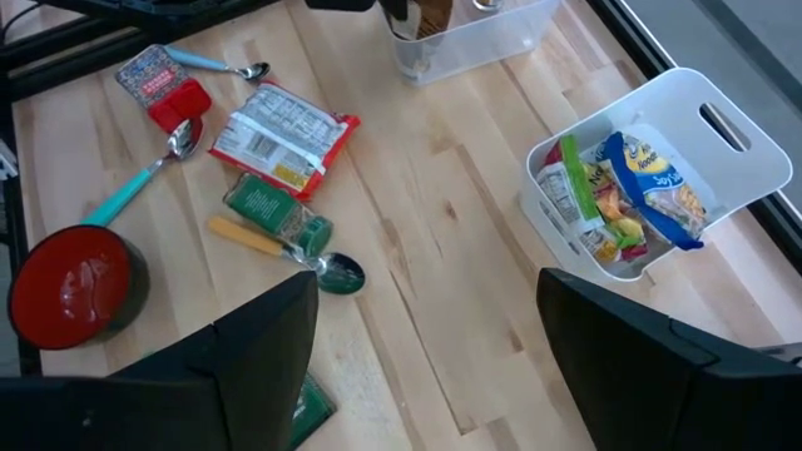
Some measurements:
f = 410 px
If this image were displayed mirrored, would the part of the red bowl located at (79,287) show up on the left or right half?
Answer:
Right.
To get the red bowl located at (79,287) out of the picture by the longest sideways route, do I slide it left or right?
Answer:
Right.
